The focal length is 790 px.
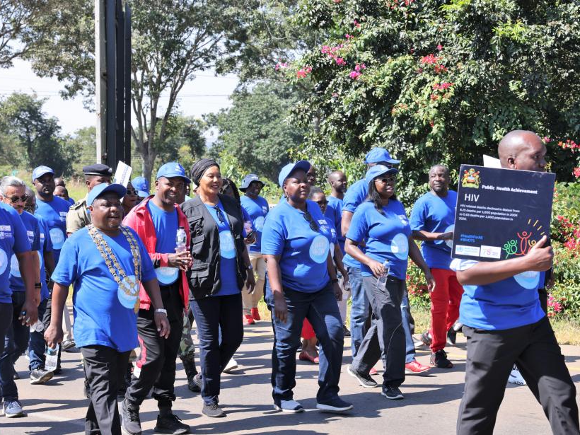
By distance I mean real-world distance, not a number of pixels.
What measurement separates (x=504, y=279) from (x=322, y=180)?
14.6m

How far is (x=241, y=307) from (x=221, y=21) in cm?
2645

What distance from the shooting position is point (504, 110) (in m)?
14.4

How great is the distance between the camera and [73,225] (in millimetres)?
8017

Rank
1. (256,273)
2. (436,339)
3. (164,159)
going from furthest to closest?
(164,159) > (256,273) > (436,339)

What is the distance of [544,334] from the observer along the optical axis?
4174mm

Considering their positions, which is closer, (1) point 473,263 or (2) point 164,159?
(1) point 473,263

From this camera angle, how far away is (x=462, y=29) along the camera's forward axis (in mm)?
14718

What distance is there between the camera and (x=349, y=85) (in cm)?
1638

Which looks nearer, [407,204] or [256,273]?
[256,273]

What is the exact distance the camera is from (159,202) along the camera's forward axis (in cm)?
618

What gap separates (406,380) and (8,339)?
3.68 m

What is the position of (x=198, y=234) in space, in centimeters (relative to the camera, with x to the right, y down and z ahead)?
(-75, 14, 650)

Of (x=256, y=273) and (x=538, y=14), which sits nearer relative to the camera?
(x=256, y=273)

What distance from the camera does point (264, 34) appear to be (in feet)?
104

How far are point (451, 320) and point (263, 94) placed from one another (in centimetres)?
4906

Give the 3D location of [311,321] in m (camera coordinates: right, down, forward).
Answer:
(0.18, 0.86, 6.57)

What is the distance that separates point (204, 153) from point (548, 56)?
38.7 meters

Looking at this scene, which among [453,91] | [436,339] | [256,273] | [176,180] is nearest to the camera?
[176,180]

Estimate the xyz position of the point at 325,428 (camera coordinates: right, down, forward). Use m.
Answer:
(0.27, 1.63, 6.12)

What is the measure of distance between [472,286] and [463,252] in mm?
444

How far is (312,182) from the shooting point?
29.9 feet

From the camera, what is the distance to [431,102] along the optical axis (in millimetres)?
14341
